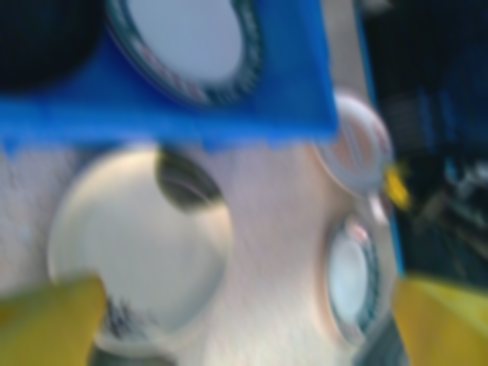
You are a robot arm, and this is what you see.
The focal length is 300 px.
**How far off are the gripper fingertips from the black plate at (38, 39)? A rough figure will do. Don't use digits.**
twenty centimetres

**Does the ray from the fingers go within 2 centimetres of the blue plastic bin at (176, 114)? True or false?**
false

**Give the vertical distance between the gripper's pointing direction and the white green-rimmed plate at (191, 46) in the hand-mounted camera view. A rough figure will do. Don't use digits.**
up six centimetres

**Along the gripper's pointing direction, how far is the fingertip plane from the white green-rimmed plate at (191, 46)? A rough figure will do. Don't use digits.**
twenty-four centimetres

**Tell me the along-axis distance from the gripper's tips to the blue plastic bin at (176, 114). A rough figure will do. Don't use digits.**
nine centimetres

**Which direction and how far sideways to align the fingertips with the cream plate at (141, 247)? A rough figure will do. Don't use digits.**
left eight centimetres

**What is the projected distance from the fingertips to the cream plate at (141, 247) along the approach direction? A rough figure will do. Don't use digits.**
twelve centimetres

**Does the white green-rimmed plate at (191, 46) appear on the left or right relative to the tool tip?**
left

